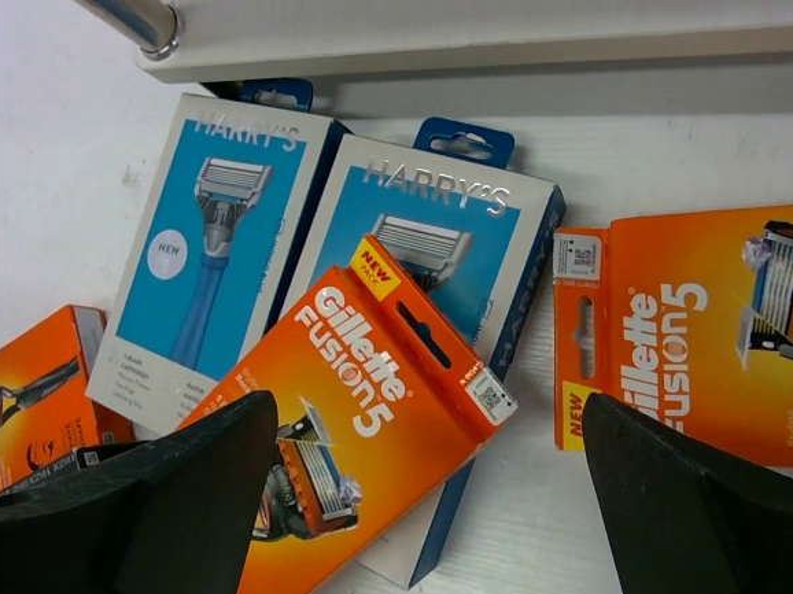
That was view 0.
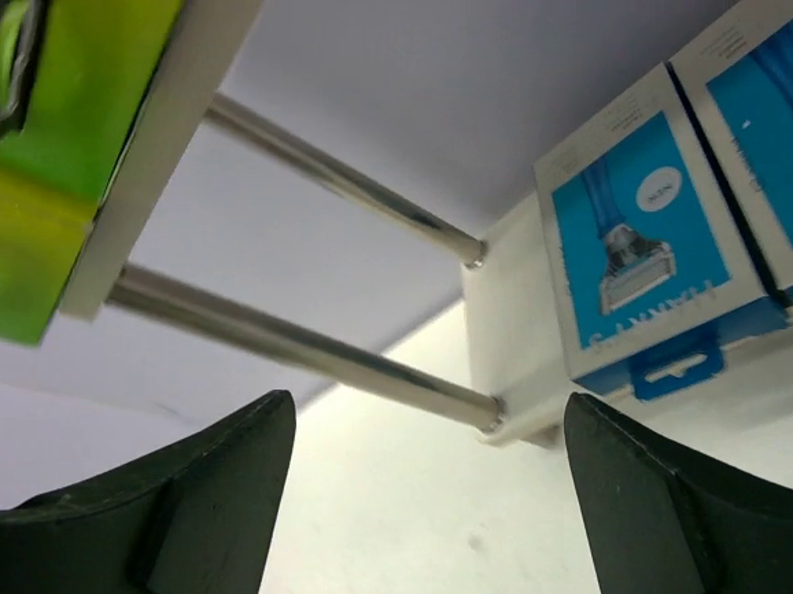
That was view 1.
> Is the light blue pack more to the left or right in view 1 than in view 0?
Right
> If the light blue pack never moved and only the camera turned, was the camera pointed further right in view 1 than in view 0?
No
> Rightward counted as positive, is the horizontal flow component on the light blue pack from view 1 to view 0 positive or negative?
Negative
